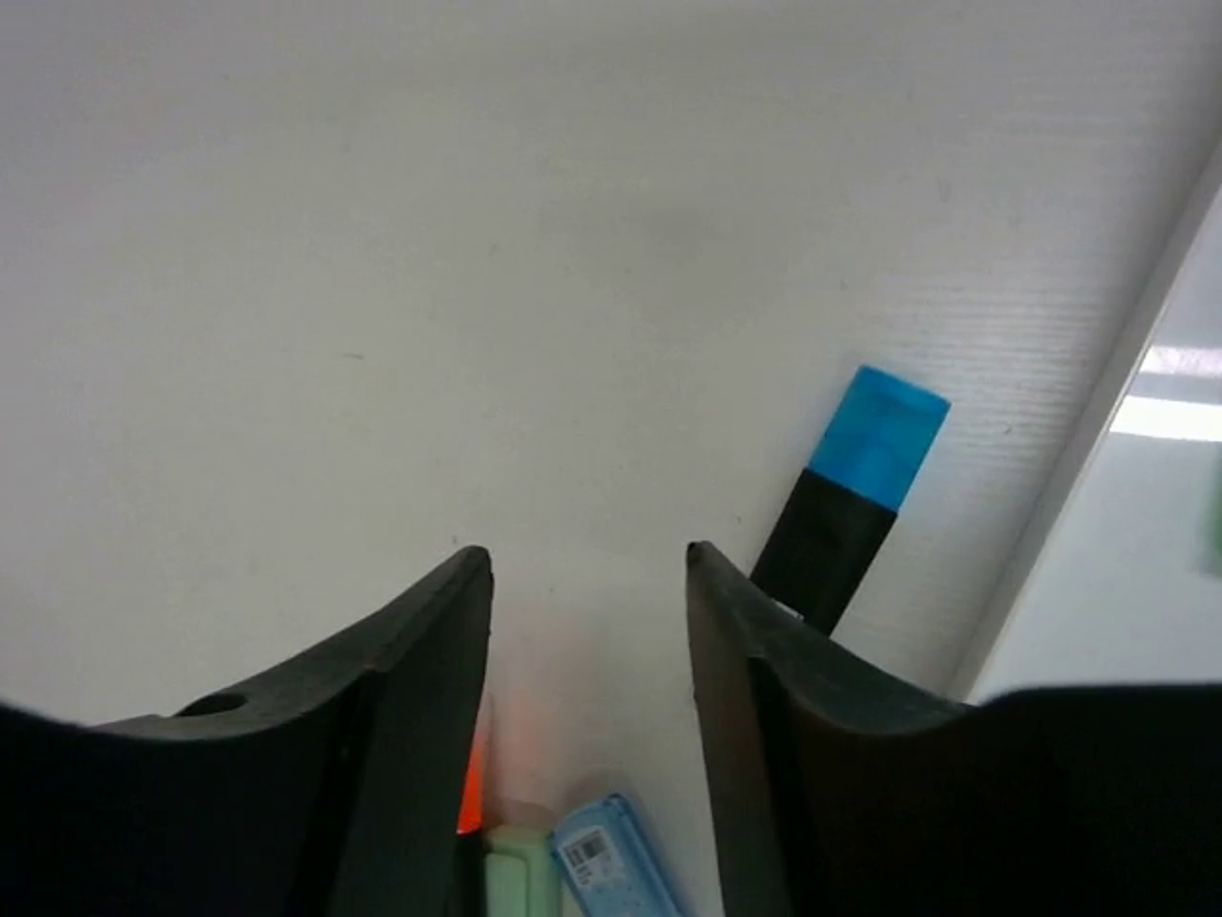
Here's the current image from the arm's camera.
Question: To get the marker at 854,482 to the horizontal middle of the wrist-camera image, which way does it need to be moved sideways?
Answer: Left.

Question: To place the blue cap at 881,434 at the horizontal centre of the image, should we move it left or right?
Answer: Left.

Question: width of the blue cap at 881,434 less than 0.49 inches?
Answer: No.

